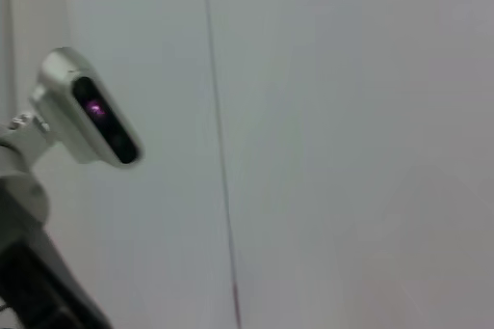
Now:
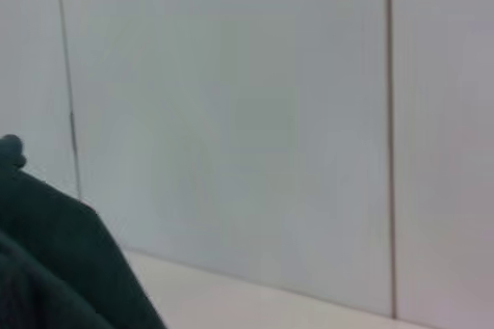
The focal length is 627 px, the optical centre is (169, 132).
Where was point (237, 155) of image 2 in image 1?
out of view
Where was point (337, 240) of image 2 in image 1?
out of view
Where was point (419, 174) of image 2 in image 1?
out of view
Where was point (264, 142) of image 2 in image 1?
out of view
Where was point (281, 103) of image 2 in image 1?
[465, 294]
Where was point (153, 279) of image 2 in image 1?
out of view
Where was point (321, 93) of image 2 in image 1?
out of view
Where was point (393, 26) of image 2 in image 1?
out of view
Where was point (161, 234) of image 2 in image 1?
out of view
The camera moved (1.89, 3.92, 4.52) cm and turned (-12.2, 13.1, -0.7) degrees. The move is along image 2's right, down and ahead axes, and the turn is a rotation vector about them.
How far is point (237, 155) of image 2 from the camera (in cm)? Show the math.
Match in image 1: out of view, so can't triangulate
Estimated depth ≈ 54.3 cm
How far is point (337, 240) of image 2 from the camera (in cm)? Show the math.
Match in image 1: out of view, so can't triangulate
Estimated depth ≈ 48.7 cm
